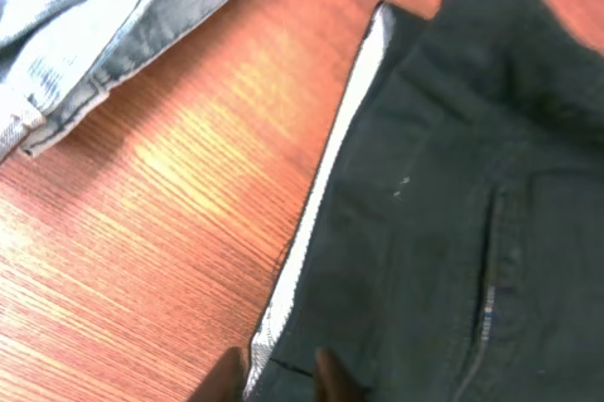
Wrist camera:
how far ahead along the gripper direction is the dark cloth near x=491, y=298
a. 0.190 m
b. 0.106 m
b
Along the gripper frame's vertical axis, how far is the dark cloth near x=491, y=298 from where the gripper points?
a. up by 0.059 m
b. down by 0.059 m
b
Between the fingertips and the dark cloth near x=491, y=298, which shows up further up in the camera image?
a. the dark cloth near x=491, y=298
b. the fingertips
a
